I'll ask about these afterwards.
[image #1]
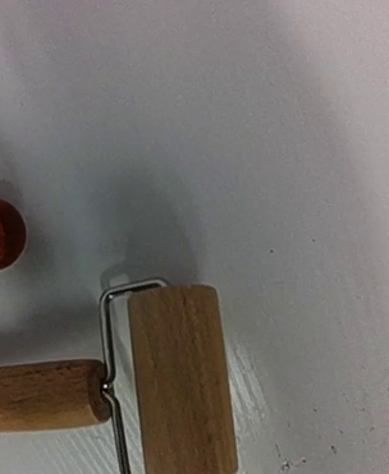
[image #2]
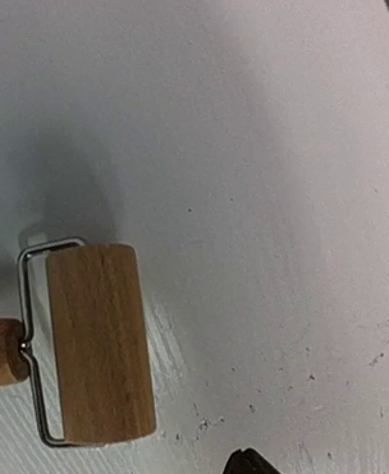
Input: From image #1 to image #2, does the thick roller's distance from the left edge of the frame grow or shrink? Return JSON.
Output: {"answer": "shrink"}
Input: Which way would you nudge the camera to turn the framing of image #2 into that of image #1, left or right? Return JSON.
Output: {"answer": "left"}
